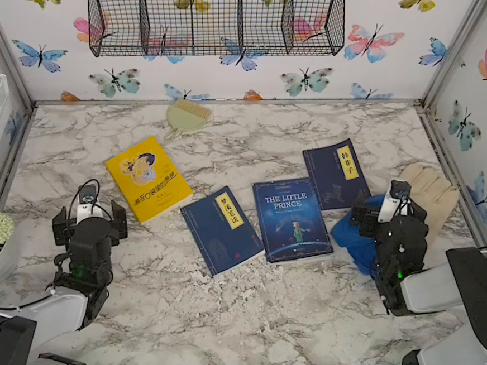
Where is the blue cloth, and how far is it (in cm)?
(346, 234), 94.4 cm
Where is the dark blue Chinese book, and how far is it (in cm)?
(226, 240), 94.3 cm
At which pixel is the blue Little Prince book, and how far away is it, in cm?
(292, 226), 96.8 cm
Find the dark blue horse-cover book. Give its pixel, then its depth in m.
(334, 171), 1.069 m
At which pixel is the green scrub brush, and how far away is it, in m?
(184, 116), 1.203 m
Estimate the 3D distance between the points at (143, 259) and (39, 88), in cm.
62.8
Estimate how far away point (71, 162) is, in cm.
110.3
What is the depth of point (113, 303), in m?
0.871
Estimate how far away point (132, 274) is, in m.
0.909
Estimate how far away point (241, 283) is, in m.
0.895
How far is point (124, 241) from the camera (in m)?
0.958
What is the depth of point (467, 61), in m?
1.103
